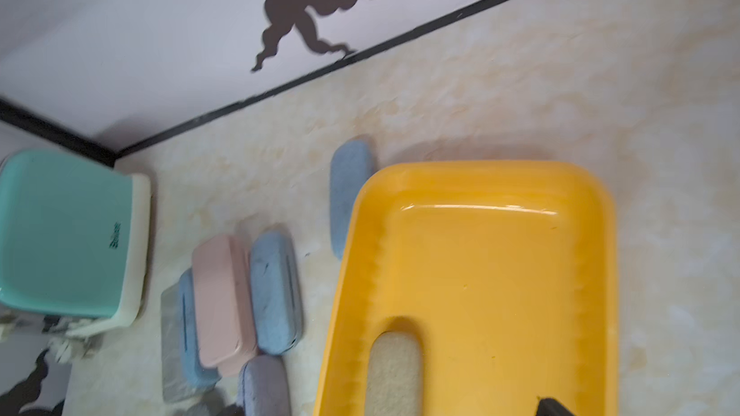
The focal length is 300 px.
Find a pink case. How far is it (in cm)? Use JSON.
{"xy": [221, 273], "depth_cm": 41.6}
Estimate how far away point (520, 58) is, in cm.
40.1
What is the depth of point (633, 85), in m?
0.342
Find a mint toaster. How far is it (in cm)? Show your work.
Position in the image: (59, 213)
Edges: (53, 315), (64, 152)
Span in pixels = √((64 − 53)² + (315 − 152)²) = 163 px
Physical span ≈ 24.5 cm
Depth = focal length × physical span / span in pixels = 300 × 24.5 / 163 = 45.1 cm
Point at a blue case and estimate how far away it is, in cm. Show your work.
Position in the image: (203, 377)
Edges: (178, 287), (205, 387)
Span in pixels = √((205 − 178)² + (387 − 287)²) = 104 px
Physical span ≈ 14.0 cm
Depth = focal length × physical span / span in pixels = 300 × 14.0 / 104 = 40.4 cm
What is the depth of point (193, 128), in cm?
63.5
